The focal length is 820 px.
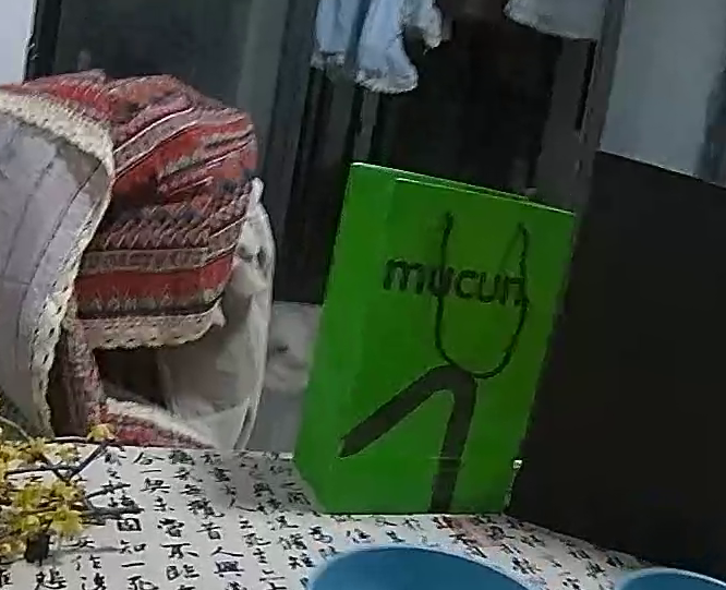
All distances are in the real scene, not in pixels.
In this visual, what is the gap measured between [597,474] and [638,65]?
2179 mm

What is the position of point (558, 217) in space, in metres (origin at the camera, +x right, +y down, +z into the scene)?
(0.166, -0.068, 0.678)

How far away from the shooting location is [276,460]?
743mm

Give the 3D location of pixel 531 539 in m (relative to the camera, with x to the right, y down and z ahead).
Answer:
(0.154, 0.212, 0.694)

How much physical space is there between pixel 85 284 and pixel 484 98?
8.831 ft

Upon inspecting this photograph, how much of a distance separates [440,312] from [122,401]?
0.684 m

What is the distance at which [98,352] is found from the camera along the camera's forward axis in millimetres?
1268

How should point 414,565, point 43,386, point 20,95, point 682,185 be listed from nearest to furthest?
point 414,565 → point 682,185 → point 43,386 → point 20,95

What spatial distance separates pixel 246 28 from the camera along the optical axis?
82.38 inches

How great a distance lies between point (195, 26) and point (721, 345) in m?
1.733

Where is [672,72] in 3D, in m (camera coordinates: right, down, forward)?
(1.070, -0.789, 2.606)

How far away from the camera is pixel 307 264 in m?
3.080

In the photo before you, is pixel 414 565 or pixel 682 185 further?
pixel 682 185

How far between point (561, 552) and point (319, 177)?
2.440m

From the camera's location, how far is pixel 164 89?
1.230 metres

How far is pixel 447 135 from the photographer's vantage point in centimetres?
351.6

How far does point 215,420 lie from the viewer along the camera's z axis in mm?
1336

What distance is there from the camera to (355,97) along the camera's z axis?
3.032 meters

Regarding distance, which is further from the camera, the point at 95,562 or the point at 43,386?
the point at 43,386

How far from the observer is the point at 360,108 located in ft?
10.020

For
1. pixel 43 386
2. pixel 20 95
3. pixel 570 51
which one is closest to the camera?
pixel 43 386

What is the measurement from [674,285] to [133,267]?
76.1 centimetres

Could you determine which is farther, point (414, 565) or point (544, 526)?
point (544, 526)
